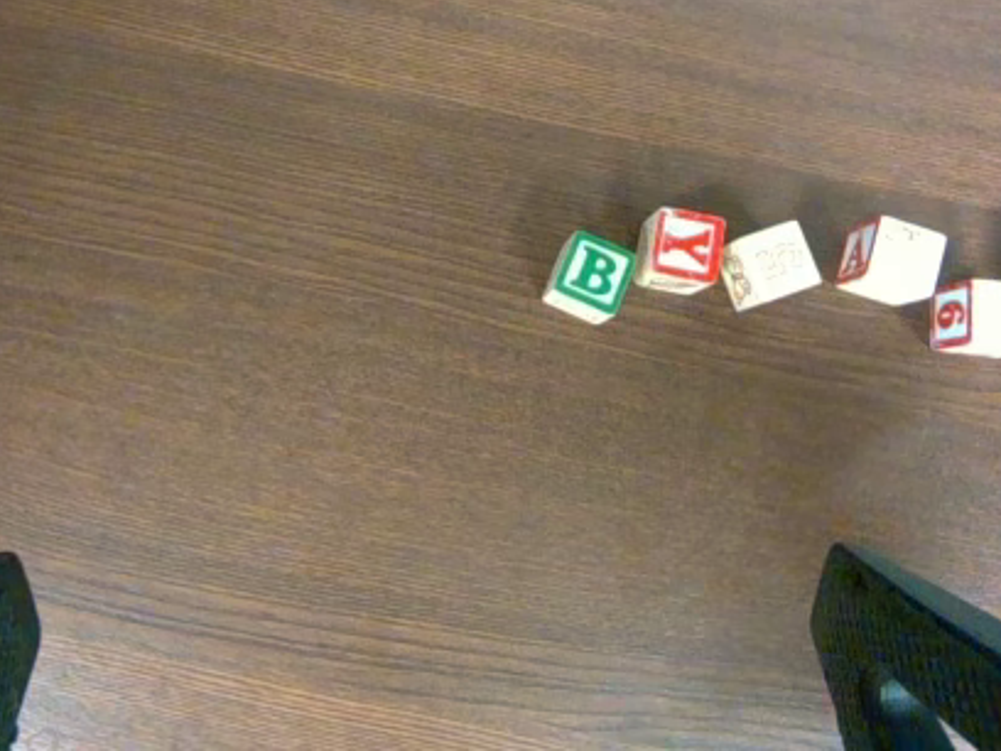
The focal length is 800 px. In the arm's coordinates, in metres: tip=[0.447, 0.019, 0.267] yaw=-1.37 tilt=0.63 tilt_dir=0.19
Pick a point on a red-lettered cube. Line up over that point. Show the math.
Red-lettered cube: pixel (683, 246)
Going straight down, the gripper lands at: (424, 488)
Gap right in the picture ≈ 0.112 m
Gap up in the picture ≈ 0.106 m
Picture right, in the arm's axes = (cos(yaw), sin(yaw)) = (cos(-1.37), sin(-1.37)) = (0.199, -0.980)
Picture up, in the arm's axes = (-sin(yaw), cos(yaw)) = (0.980, 0.199)
Move = gap right × picture right + gap up × picture up = 0.112 × (0.199, -0.980) + 0.106 × (0.980, 0.199) = (0.126, -0.089) m
Target = tip + move = (0.447, 0.019) + (0.126, -0.089) = (0.573, -0.070) m
Length of the move = √(0.126² + (-0.089)²) = 0.154 m
Lined up to begin with (within 0.02 m)? 0.154 ≥ 0.02, so no
